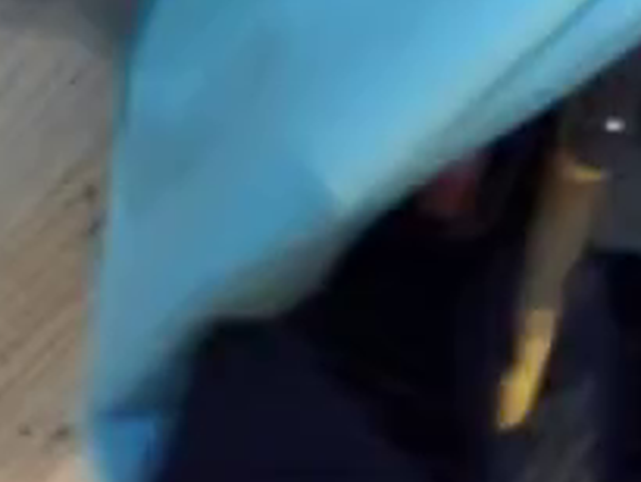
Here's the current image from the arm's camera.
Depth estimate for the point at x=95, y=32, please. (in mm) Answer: 198 mm
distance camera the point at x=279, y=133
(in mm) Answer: 169 mm
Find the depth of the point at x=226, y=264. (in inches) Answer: 6.7 in
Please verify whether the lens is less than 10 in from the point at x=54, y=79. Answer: Yep
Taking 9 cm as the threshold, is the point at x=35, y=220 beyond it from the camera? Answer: Yep
